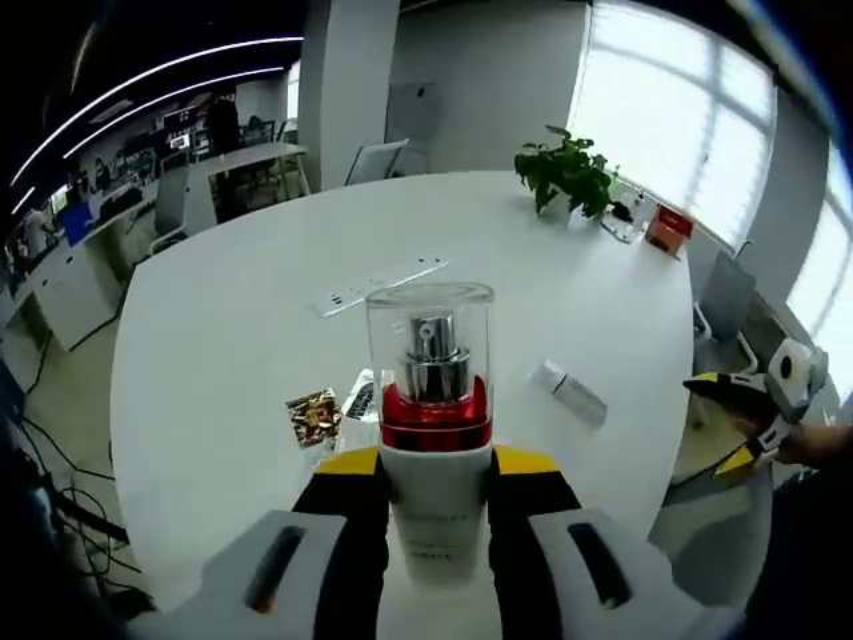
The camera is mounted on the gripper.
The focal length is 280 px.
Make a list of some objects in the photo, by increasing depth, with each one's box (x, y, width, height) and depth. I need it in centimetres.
gold foil packet: [287, 388, 54, 60], 30.2 cm
white desk: [111, 172, 582, 436], 38.0 cm
green potted plant: [514, 125, 98, 92], 74.4 cm
office chair: [345, 139, 64, 46], 105.1 cm
office chair: [235, 159, 49, 52], 283.8 cm

